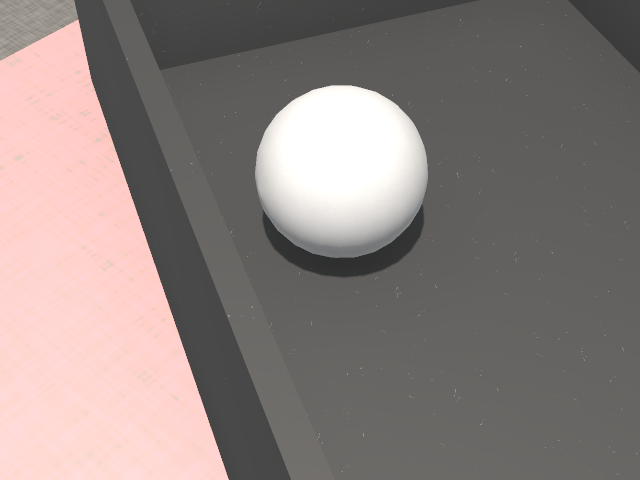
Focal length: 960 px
Q: Tell me if the point at column 406, row 435 is nearer to the camera than 72 cm. (Y/N)
A: Y.
Q: What's the distance to the ball at column 341, row 171 from the camera position? Measure in cm.
A: 34.2 cm from the camera.
Q: What's the spatial distance between the point at column 631, row 429 and the ball at column 341, row 171? Measure in cm.
A: They're about 13.5 cm apart.
Q: Work out how far the point at column 631, row 429 is from the camera's viewpoint. Measure in cm.
A: I'd estimate 33.4 cm.
